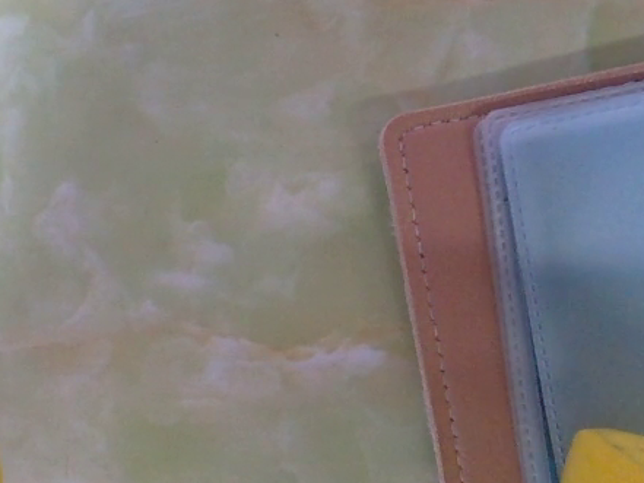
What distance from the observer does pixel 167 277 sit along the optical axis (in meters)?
0.11

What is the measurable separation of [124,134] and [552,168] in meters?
0.08

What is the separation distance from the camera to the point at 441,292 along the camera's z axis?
10.7cm

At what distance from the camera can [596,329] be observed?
0.321 ft

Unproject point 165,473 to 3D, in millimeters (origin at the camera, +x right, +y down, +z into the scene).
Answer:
(-31, 47, 112)

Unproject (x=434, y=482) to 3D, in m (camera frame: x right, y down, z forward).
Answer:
(0.021, 0.044, 0.107)

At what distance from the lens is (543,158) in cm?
9.6

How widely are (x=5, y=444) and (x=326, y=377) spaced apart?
7.1 centimetres

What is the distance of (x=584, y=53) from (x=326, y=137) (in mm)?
48

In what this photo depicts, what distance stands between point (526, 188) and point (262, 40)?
0.06m

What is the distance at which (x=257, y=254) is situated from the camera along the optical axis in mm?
111

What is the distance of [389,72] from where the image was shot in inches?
4.26

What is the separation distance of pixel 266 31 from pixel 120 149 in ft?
0.12

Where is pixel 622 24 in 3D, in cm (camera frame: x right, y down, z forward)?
(5.3, -3.8, 10.4)

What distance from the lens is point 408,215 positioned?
0.11m

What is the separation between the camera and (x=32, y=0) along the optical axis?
0.379 ft

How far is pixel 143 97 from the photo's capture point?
0.11 meters

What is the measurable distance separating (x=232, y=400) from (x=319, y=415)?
1.7 cm
